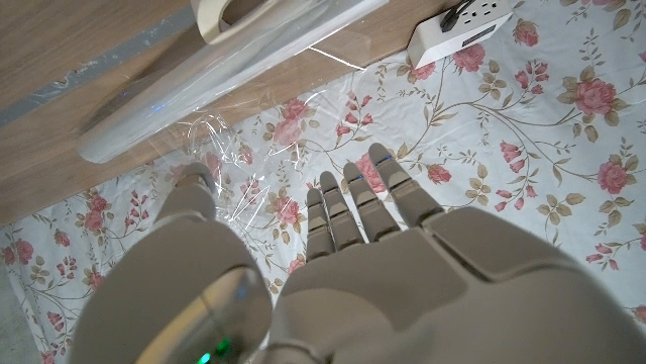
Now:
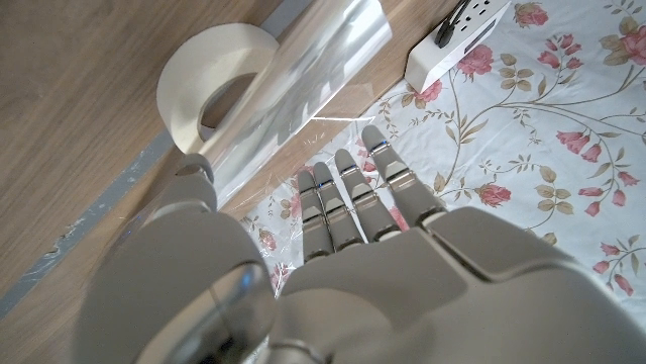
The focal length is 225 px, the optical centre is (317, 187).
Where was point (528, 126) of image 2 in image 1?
[484, 129]
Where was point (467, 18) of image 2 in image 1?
[473, 14]
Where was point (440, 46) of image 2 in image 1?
[443, 30]
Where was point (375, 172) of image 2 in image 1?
[356, 125]
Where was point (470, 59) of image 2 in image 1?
[466, 54]
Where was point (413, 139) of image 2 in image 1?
[395, 107]
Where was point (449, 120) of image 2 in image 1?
[429, 102]
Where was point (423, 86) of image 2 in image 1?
[419, 62]
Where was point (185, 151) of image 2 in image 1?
[203, 33]
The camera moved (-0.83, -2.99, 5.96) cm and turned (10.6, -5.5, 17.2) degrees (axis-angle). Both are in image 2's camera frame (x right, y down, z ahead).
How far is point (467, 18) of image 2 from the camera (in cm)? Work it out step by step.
In image 1: (473, 14)
Lens distortion: small, but non-square pixels can throw off triangulation
Depth by eye ~ 32.7 cm
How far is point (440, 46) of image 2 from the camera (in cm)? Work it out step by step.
In image 1: (443, 30)
Lens distortion: small, but non-square pixels can throw off triangulation
Depth by eye ~ 32.4 cm
